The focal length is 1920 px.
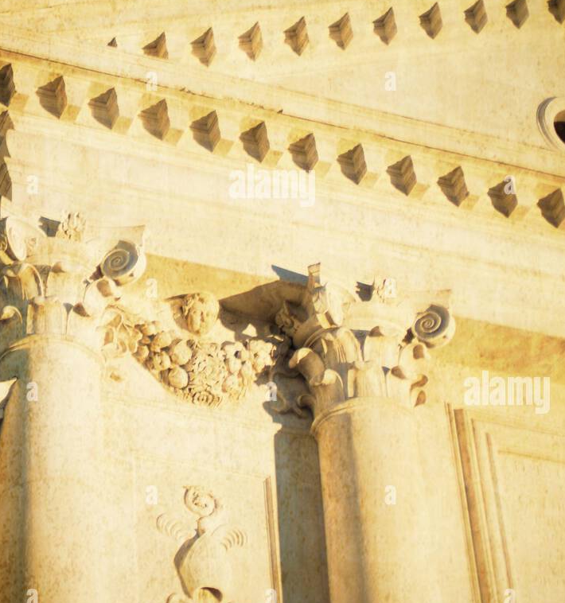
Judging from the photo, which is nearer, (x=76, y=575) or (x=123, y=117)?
(x=76, y=575)

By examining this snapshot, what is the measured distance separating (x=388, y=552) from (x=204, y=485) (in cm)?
175

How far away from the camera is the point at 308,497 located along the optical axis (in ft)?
57.4

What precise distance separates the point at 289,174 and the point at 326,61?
5.67 ft

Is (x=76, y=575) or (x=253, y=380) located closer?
(x=76, y=575)

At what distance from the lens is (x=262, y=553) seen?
16.9 m

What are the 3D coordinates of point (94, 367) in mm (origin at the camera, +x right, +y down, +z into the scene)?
(-1632, 568, 16669)

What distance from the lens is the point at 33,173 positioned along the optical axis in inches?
693

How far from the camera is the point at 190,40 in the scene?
18.9 meters

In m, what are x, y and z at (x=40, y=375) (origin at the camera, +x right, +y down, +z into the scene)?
(-2.04, 0.63, 16.22)

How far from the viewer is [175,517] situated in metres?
16.8

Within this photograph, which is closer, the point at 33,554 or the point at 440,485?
the point at 33,554

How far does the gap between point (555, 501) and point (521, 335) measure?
1688 mm

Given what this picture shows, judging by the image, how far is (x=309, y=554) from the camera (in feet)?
56.3

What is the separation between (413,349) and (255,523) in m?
2.36

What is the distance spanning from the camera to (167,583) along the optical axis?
16.3 m

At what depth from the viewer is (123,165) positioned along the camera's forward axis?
18095 mm

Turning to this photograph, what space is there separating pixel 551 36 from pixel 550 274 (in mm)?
3548

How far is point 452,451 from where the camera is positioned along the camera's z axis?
1851 centimetres

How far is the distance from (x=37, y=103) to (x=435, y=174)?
4.16 meters

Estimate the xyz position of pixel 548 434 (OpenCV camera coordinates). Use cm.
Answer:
(265, 133, 1923)
